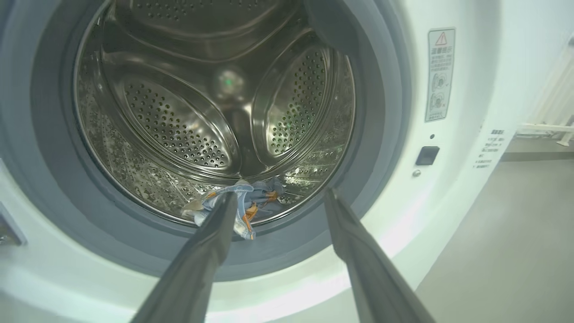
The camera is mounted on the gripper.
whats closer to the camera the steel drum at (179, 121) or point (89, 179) Point (89, 179).
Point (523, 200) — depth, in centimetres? 105.4 centimetres.
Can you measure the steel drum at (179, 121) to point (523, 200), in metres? 1.556 metres.
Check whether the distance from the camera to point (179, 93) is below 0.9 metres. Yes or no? Yes.
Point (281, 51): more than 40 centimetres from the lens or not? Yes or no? Yes.
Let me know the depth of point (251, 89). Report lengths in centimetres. 50.4 centimetres.
